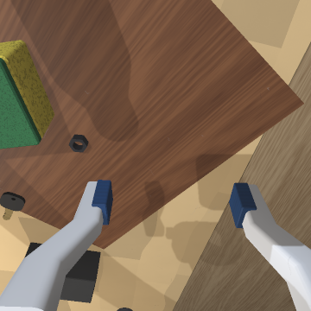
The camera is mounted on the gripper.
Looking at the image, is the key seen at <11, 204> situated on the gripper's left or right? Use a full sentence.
To bring the tool in line with the key seen at <11, 204>, nudge it left.
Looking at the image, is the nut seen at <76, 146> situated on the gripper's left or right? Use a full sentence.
To bring the tool in line with the nut seen at <76, 146>, nudge it left.
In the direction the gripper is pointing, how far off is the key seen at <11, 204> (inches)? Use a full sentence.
Along the tool axis, the key seen at <11, 204> sits beyond the tool tip by 3.2 inches.
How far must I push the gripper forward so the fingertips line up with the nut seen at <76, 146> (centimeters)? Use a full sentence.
Moving straight along its axis, the tool tip reaches the level of the nut seen at <76, 146> after 8.0 centimeters.
